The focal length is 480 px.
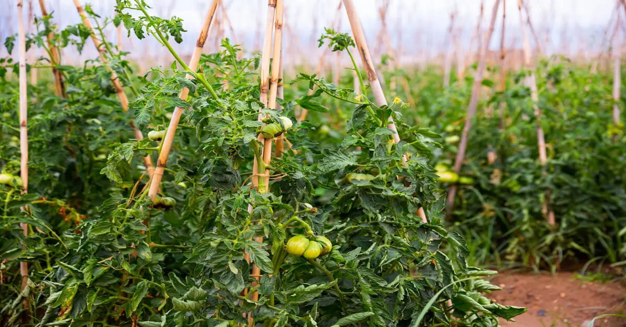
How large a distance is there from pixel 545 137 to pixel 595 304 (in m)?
1.09

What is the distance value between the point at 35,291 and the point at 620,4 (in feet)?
11.5

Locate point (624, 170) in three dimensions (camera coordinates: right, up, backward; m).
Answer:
(1.78, -0.04, -2.75)

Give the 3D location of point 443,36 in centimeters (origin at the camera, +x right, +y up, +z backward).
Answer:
(232, 226, -854)

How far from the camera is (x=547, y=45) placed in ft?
20.2

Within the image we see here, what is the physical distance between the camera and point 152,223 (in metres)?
1.86

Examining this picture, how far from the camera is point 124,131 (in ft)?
6.99

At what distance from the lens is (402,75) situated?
3719 mm

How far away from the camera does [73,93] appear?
2.22 meters

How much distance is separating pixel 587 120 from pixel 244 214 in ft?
8.32

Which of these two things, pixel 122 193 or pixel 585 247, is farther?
pixel 585 247

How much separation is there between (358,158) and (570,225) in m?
1.75

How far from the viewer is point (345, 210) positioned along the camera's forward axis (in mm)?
1587

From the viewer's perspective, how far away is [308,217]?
52.0 inches

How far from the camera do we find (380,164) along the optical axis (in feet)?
4.85

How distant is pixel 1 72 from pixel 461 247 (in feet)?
6.58

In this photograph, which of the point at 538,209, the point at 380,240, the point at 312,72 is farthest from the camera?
the point at 312,72

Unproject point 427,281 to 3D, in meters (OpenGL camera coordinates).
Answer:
(0.34, -0.35, -1.43)

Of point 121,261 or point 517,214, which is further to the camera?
point 517,214

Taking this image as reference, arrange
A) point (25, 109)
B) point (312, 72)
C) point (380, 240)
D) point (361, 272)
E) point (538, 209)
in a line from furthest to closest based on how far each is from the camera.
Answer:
point (312, 72), point (538, 209), point (25, 109), point (380, 240), point (361, 272)

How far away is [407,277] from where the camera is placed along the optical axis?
4.63 ft

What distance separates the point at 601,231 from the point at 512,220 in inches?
19.9

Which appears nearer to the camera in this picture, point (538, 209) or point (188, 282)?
point (188, 282)
